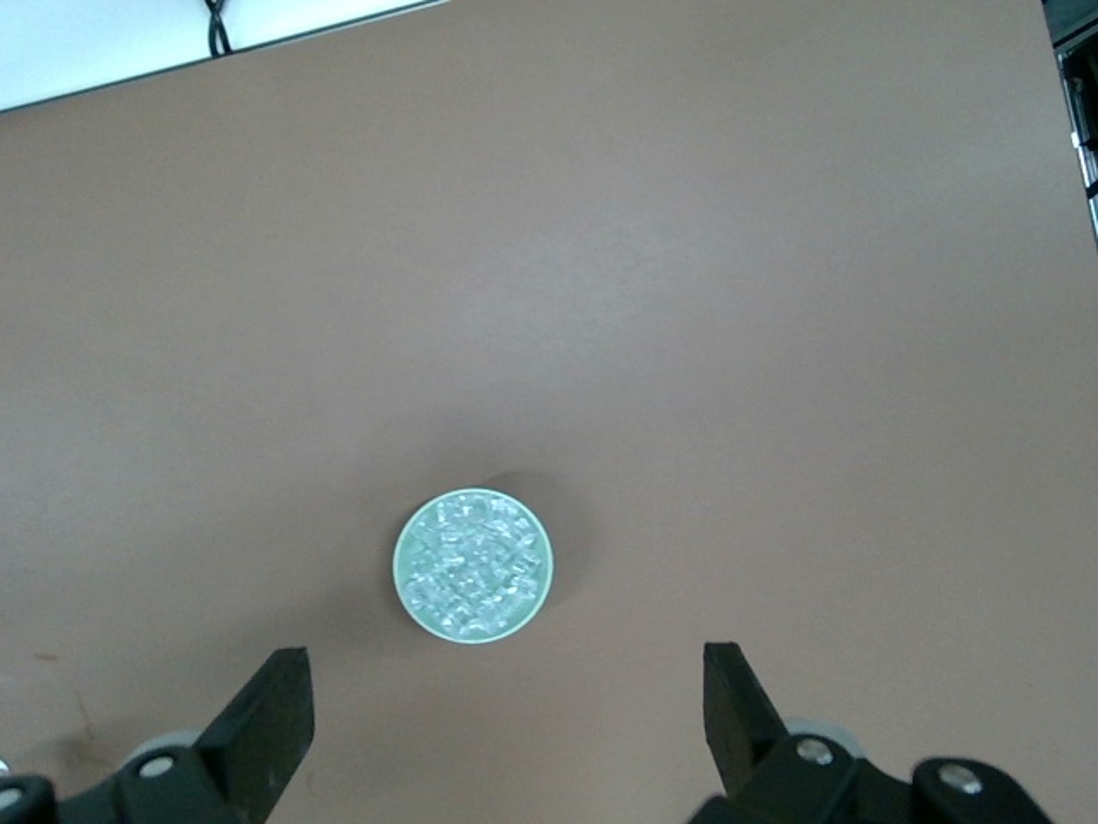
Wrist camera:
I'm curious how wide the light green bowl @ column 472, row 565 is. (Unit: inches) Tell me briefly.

Around 5.2 inches across.

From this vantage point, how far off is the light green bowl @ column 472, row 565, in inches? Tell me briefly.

Depth: 22.9 inches.

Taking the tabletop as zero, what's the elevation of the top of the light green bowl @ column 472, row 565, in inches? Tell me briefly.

It reaches 1.8 inches.

